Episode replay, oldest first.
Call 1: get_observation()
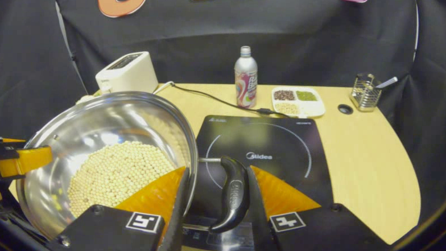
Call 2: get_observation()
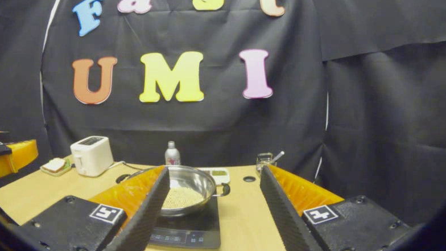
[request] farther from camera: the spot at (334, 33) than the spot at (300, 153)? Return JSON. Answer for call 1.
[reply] {"result": true}
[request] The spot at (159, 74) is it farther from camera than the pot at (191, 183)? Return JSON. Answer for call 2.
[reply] {"result": true}
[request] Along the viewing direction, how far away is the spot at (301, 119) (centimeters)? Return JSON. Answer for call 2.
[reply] {"result_cm": 100.2}
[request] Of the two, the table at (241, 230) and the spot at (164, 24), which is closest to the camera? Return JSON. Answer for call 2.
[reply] {"result": "table at (241, 230)"}
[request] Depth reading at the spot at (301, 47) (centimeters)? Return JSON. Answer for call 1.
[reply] {"result_cm": 63.1}
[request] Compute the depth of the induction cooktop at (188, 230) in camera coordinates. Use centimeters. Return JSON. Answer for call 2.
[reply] {"result_cm": 38.7}
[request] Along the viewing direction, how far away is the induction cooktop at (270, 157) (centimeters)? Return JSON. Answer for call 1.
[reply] {"result_cm": 34.5}
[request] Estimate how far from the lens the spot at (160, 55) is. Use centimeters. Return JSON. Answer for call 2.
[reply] {"result_cm": 93.8}
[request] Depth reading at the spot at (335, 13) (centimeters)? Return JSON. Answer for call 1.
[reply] {"result_cm": 48.2}
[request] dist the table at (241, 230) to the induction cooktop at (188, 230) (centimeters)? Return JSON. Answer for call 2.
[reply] {"result_cm": 14.9}
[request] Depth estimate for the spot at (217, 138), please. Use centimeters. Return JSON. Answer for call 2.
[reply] {"result_cm": 102.3}
